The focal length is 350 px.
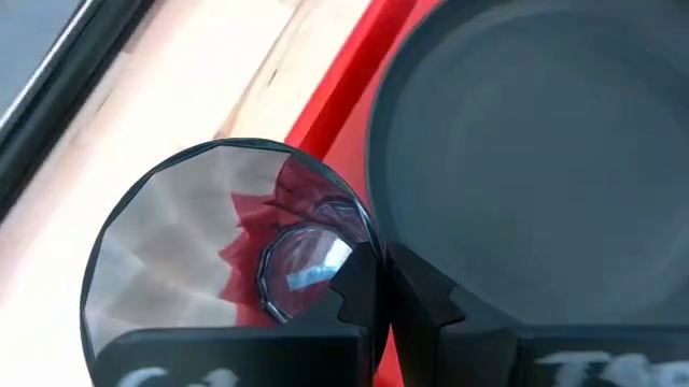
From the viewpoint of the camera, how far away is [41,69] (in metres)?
0.252

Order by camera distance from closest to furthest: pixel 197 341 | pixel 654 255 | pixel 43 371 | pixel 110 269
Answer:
pixel 197 341
pixel 110 269
pixel 654 255
pixel 43 371

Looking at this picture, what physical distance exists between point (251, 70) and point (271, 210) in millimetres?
168

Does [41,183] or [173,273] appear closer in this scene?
[173,273]

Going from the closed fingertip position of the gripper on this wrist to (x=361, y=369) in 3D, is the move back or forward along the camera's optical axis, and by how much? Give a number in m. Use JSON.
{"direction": "back", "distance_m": 0.072}

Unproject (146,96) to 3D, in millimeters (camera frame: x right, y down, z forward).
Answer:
(-151, -76, 259)

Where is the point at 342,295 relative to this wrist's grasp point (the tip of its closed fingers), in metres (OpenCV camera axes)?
(-0.011, 0.001, -0.039)

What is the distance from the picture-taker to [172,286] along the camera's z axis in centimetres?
12.1

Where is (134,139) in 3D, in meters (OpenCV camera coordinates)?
(-0.158, -0.043, 0.256)

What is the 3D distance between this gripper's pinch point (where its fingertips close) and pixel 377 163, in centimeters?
11.3

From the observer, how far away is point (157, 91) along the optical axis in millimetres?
260

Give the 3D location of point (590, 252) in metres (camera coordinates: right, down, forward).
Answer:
(0.144, 0.033, 0.205)

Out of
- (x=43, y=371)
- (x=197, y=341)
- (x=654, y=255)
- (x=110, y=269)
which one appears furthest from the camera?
(x=43, y=371)

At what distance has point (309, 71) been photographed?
0.841 ft

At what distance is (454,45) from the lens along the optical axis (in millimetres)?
218

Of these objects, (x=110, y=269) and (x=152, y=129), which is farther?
(x=152, y=129)

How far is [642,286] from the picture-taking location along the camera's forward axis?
197mm

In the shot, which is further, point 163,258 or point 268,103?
point 268,103

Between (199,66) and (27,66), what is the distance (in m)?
0.127

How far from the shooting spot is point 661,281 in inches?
7.72

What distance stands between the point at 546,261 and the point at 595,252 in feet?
0.099

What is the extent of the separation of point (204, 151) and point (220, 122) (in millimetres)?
154

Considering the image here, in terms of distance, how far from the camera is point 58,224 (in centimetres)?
24.6

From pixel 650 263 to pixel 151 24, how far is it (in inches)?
14.79

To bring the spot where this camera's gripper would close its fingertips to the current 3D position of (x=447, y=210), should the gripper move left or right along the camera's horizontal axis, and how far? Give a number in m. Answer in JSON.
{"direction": "right", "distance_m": 0.050}

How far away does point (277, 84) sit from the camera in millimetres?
256

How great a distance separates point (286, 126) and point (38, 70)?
0.187 metres
